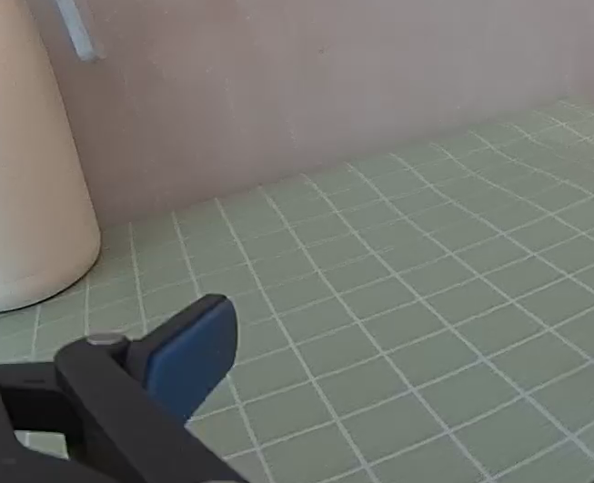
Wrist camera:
nearer the camera? the surface at (577, 79) or the surface at (468, 446)
[A] the surface at (577, 79)
[B] the surface at (468, 446)
B
Camera-to-surface at (122, 258) range?
[A] 30.0 cm
[B] 48.0 cm
B
Which object has the greater depth, the surface at (548, 427) or the surface at (342, 370)?
[A] the surface at (548, 427)
[B] the surface at (342, 370)
B
